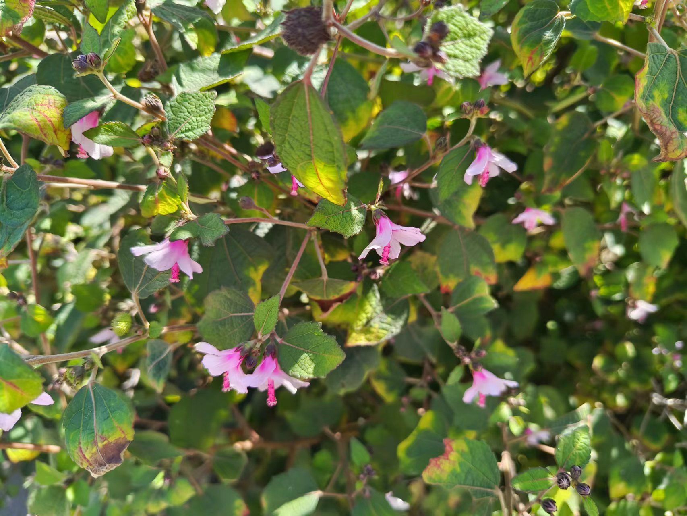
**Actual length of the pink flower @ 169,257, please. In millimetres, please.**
33mm

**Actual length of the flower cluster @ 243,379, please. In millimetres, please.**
52mm

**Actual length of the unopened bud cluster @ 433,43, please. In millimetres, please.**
15mm

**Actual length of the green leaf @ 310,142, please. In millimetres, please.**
49mm

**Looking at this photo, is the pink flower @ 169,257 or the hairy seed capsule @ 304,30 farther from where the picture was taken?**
The pink flower

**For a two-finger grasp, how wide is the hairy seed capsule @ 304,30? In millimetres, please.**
17mm

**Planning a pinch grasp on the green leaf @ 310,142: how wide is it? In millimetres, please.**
25mm

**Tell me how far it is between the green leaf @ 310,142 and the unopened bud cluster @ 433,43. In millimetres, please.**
58mm

